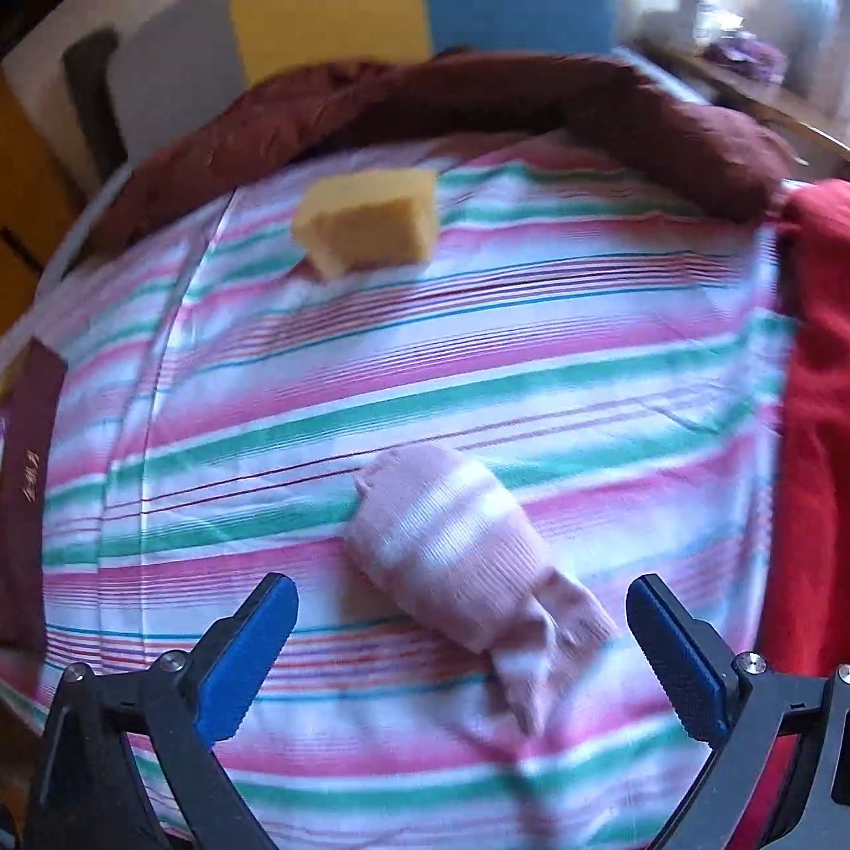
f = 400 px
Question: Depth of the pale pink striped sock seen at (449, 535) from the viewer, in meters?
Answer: It's about 0.120 m away.

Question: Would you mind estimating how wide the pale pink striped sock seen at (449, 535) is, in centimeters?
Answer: Close to 4.9 cm.

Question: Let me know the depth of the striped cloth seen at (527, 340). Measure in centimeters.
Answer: It's roughly 19.5 cm from the lens.

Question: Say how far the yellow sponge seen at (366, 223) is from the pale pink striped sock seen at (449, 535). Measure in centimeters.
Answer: Approximately 16.5 cm.

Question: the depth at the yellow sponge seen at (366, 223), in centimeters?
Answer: Around 18.1 cm.

